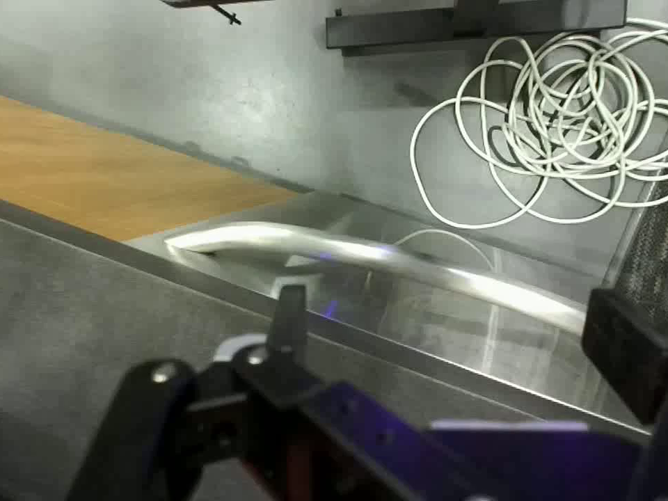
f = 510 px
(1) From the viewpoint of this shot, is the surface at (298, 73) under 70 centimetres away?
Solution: no
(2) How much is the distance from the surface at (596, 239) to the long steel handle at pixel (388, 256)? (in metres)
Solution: about 1.018 metres
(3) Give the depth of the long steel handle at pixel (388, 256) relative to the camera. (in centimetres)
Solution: about 40.3 centimetres
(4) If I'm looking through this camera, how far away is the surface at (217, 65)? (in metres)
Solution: about 1.322 metres
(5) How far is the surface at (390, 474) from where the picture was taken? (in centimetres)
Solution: about 7.4 centimetres
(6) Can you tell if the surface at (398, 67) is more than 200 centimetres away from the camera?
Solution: no
